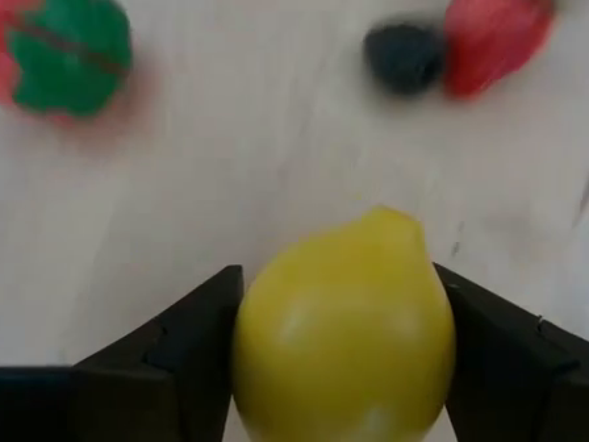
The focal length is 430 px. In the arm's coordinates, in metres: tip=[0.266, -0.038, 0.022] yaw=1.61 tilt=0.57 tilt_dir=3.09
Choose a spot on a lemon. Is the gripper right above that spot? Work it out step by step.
Lemon: pixel (342, 326)
Where the gripper would land: (320, 283)
Error right in the image ≈ -0.002 m
Error up in the image ≈ -0.009 m
Image right, in the arm's axes = (cos(yaw), sin(yaw)) = (cos(1.61), sin(1.61)) = (-0.039, 0.999)
Image up, in the arm's axes = (-sin(yaw), cos(yaw)) = (-0.999, -0.039)
Move = error right × image right + error up × image up = -0.002 × (-0.039, 0.999) + (-0.009) × (-0.999, -0.039) = (0.009, -0.002) m
Target = tip + move = (0.266, -0.038) + (0.009, -0.002) = (0.275, -0.040) m
Length of the move = √(0.009² + (-0.002)²) = 0.009 m
Lined up (within 0.02 m)? 0.009 < 0.02, so yes
